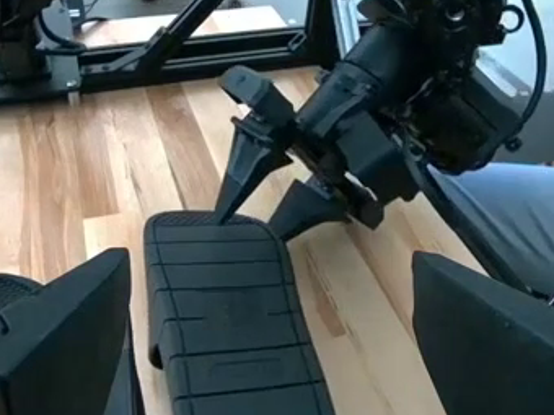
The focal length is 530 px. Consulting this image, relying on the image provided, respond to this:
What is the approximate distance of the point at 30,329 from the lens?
68 mm

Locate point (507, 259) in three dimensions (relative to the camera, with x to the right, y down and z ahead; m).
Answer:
(0.198, 0.045, 0.476)

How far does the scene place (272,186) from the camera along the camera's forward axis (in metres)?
0.51

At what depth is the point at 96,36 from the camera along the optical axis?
64.4 centimetres

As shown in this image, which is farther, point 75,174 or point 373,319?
point 75,174

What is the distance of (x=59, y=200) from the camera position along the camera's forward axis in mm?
469

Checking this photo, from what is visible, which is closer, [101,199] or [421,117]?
[421,117]

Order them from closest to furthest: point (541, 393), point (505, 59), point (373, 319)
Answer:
point (541, 393) → point (373, 319) → point (505, 59)

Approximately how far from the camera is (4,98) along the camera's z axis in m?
0.54

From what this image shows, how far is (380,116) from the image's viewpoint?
0.39 metres

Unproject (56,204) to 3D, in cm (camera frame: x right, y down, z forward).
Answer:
(-20.2, -0.3, 46.7)

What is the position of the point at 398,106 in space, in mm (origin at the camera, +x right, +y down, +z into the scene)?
(86, -73, 385)

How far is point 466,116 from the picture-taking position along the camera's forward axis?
1.256 feet

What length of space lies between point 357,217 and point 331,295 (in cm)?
6.8

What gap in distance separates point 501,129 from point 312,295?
0.607 ft

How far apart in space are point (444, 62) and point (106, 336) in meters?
0.34

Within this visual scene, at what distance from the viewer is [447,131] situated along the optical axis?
1.280 ft

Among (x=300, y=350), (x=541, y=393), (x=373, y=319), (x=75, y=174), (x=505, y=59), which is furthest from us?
(x=505, y=59)

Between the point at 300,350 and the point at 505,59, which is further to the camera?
the point at 505,59

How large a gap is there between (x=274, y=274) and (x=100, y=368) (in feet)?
1.01

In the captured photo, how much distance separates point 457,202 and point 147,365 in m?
0.33

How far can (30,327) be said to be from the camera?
0.07m

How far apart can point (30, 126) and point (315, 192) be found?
1.080 ft
